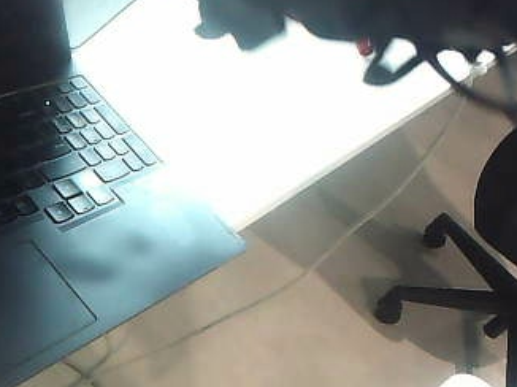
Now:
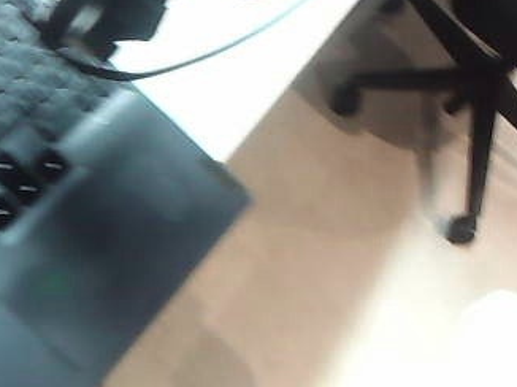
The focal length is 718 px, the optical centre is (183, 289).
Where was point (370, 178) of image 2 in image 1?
[408, 380]
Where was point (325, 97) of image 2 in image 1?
[369, 306]
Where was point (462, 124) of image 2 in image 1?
[501, 346]
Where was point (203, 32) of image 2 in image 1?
[229, 149]
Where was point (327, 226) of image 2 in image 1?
out of view
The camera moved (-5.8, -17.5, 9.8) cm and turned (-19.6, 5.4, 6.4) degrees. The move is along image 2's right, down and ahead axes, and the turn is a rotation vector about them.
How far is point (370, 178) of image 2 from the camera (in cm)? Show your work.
Match in image 1: (408, 380)
Lens distortion: small
With the camera's turn undone = (408, 380) rotated by (19.6, -5.4, -6.4) degrees = (334, 110)
Shift in y = 110 - 178 = -68 px
Pixels from centre = 110 - 289 = -179 px
Depth = (focal length * move down - pixels from centre * move ahead) / shift = (718 * (-17.5) - (-179) * 9.8) / (-68) = (-12565 - (-1754.2)) / (-68) = -10810.8 / (-68) = 159.0 cm
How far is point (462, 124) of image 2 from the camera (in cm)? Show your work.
Match in image 1: (501, 346)
Lens distortion: small
With the camera's turn undone = (501, 346) rotated by (19.6, -5.4, -6.4) degrees = (424, 66)
Shift in y = 66 - 124 = -58 px
Pixels from centre = 66 - 289 = -223 px
Depth = (focal length * move down - pixels from centre * move ahead) / shift = (718 * (-17.5) - (-223) * 9.8) / (-58) = (-12565 - (-2185.4)) / (-58) = -10379.6 / (-58) = 179.0 cm
